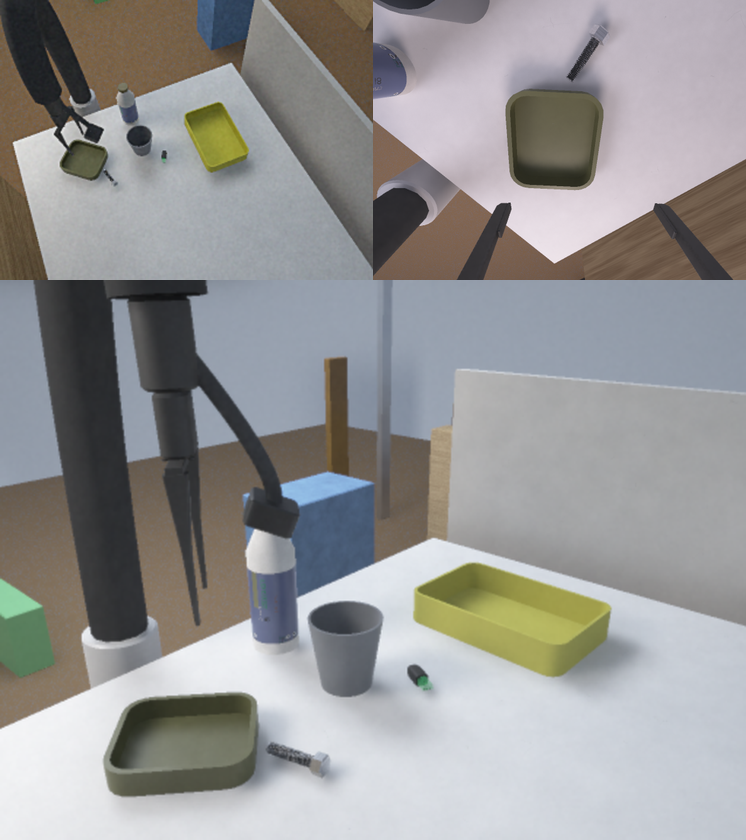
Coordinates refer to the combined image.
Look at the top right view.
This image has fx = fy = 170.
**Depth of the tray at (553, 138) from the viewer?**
24.0cm.

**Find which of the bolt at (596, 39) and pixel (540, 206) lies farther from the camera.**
Pixel (540, 206).

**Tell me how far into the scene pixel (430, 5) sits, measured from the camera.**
11.9cm.

